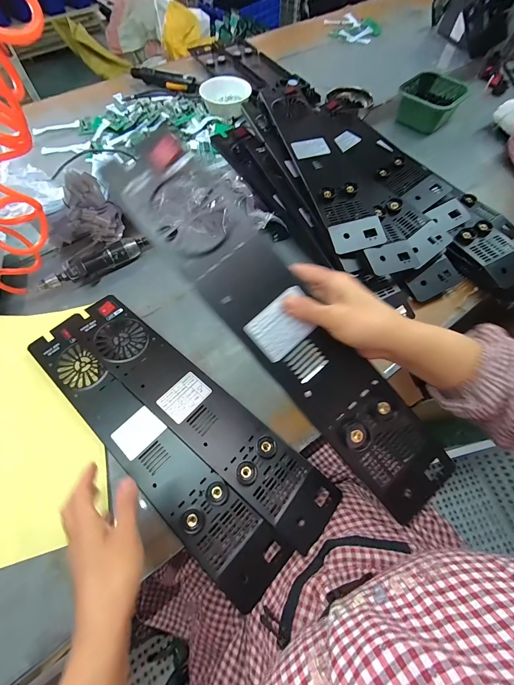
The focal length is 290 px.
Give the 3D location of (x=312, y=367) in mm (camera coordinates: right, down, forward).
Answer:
(60, 28, 316)

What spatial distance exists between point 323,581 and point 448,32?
1.787 metres

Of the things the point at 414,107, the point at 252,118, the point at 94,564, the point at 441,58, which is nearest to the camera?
the point at 94,564

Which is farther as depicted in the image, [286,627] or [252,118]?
[252,118]

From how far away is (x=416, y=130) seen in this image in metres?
0.831

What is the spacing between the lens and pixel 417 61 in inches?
47.23

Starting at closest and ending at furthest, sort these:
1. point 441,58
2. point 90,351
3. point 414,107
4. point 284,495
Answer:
point 284,495, point 90,351, point 414,107, point 441,58

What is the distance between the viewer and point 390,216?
547mm

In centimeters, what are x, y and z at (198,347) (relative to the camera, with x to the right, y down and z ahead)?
(-10.3, 0.9, 50.9)

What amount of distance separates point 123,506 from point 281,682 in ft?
0.630

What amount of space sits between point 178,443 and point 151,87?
1105 millimetres

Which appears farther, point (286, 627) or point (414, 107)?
point (414, 107)

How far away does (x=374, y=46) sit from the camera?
128.7 centimetres

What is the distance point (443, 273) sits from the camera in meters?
0.562

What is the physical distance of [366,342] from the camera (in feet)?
0.919

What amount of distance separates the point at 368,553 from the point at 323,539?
0.054m

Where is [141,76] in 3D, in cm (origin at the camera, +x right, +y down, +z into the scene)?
(-37.0, -84.7, 92.5)

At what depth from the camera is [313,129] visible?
2.142 ft

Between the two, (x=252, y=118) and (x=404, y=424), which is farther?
(x=252, y=118)

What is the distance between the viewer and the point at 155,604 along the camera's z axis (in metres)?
0.540

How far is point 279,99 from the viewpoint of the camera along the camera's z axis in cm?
68.5

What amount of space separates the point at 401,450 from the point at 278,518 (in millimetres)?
182

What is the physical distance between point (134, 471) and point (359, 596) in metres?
0.306
